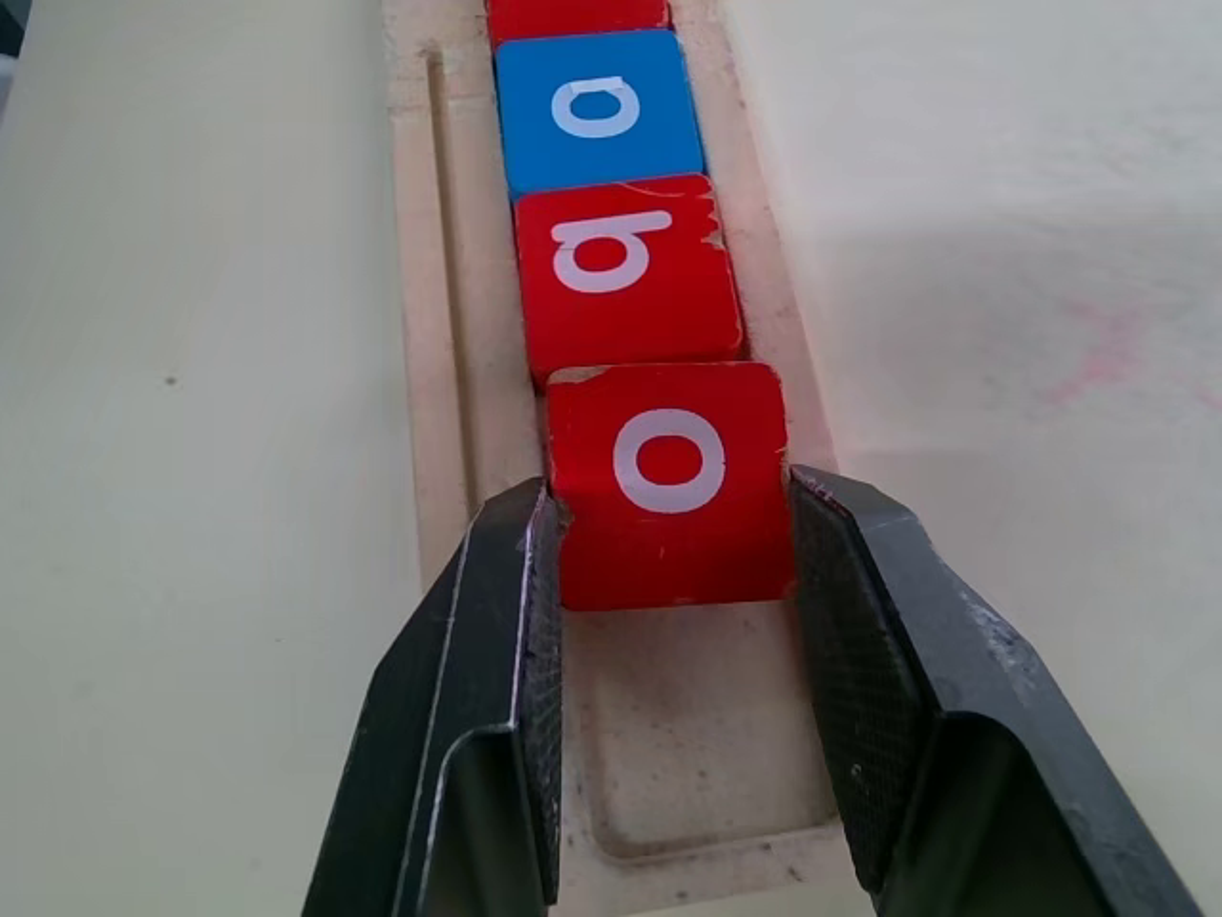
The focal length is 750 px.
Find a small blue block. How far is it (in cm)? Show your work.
Location: (596, 106)
Opposite edges: (501, 121), (690, 95)
Size in the image = √((690 − 501)² + (121 − 95)²) = 191 px
True size ≈ 3.1 cm
Distance = focal length × true size / size in the image = 750 × 3.1 / 191 = 12.2 cm
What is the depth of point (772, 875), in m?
0.09
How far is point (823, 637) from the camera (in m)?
0.08
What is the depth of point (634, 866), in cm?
9.0
